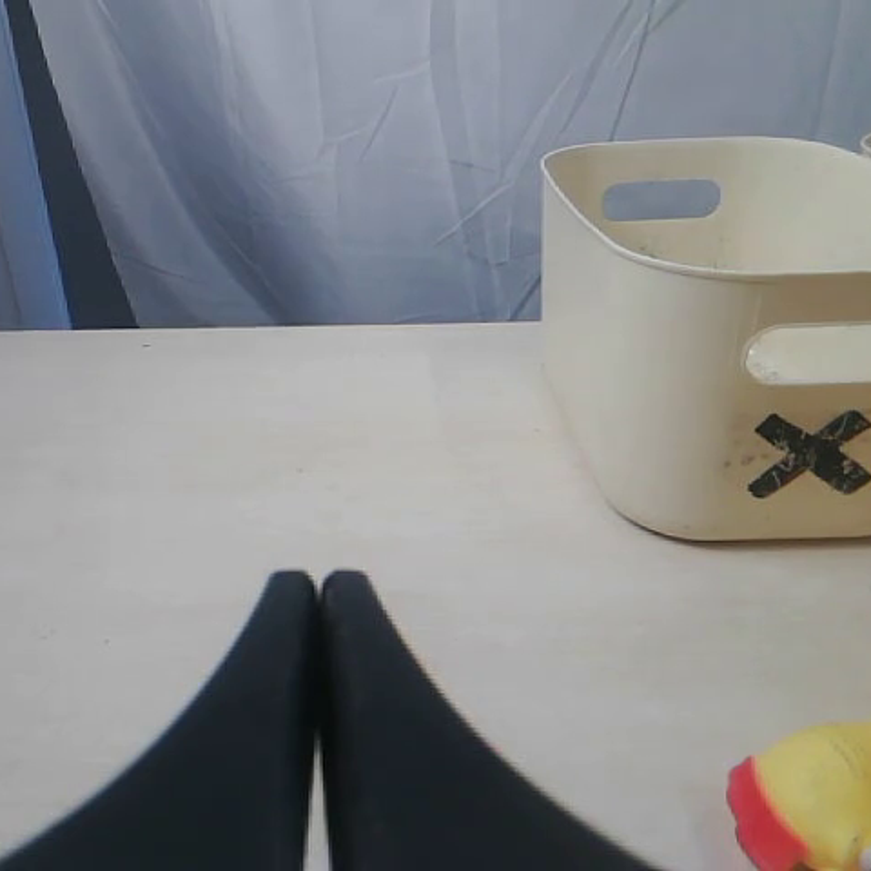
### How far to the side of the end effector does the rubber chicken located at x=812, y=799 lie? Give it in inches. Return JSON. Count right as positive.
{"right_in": 6.0}

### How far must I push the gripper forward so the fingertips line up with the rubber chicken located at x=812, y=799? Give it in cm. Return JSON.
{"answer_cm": 11.7}

